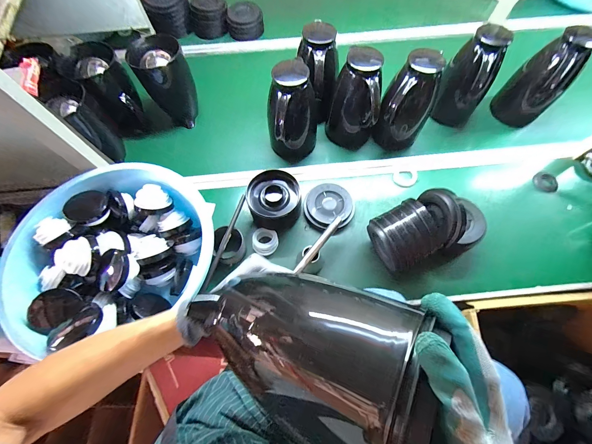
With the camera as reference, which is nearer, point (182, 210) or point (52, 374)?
point (52, 374)

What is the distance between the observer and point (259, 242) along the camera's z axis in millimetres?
599

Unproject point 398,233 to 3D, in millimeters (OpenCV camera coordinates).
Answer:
(197, 21, 496)

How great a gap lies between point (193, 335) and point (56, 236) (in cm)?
40.9

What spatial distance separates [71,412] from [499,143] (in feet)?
3.669

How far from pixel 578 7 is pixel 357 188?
3.972 feet

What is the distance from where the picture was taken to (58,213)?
516 millimetres

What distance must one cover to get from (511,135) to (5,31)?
124.9 cm

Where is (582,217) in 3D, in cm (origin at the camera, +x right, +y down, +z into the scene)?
(70.0, -1.1, 62.9)

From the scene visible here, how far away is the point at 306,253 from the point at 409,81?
0.423 meters

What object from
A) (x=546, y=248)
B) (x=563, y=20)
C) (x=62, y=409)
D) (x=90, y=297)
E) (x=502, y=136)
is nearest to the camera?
(x=62, y=409)

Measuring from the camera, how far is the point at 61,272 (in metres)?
0.475

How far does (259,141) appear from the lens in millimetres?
816

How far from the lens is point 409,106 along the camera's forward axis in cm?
62.0

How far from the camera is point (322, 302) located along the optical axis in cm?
41.9

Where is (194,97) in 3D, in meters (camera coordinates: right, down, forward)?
(-0.292, -0.359, 0.738)

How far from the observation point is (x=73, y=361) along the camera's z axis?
0.273 m

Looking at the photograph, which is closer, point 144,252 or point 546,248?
point 144,252

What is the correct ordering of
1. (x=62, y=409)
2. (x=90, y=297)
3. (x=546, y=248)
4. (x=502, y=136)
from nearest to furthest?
(x=62, y=409)
(x=90, y=297)
(x=546, y=248)
(x=502, y=136)

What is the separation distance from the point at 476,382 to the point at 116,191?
65.9cm

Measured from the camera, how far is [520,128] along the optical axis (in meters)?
0.774

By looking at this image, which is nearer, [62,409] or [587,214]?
[62,409]

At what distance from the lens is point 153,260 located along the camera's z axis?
53.2 centimetres
